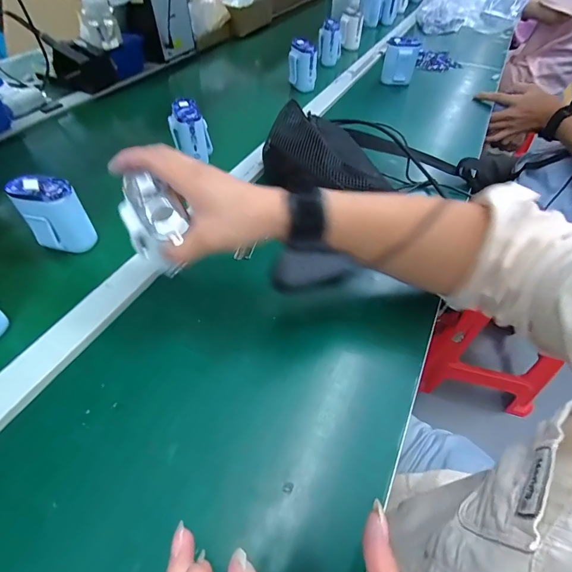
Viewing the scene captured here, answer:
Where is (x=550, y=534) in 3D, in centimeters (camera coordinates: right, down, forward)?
(13.7, 12.8, 17.8)

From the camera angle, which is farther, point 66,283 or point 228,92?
point 228,92

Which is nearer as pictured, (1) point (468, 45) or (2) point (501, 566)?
(2) point (501, 566)

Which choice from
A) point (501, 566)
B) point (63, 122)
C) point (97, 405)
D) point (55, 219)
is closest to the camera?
point (501, 566)

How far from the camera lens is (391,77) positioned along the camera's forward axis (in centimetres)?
77.5

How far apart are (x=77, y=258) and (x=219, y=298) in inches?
7.91

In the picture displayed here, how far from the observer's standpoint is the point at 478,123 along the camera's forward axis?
0.695 metres

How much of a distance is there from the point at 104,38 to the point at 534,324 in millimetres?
917

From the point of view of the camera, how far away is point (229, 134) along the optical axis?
1182 millimetres

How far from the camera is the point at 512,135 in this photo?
745 mm

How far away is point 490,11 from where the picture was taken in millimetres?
1045

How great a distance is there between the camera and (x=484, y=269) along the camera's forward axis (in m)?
0.299

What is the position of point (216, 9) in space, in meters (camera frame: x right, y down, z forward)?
(-0.178, -0.710, 0.888)

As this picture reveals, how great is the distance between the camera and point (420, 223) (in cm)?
29.8

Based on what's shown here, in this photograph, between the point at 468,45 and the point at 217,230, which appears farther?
the point at 468,45

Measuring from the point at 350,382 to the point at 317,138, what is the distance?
31.2 centimetres

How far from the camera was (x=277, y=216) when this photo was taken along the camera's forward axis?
27.9 cm

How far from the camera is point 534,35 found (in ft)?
4.286

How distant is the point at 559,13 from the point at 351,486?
66.09 inches

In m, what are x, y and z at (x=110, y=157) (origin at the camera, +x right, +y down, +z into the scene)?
(-0.408, -0.299, 0.801)

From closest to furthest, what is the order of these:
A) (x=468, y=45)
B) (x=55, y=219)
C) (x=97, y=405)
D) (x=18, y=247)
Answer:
(x=97, y=405)
(x=55, y=219)
(x=18, y=247)
(x=468, y=45)

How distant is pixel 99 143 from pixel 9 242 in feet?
1.497

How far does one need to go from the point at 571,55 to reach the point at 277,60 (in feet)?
3.667
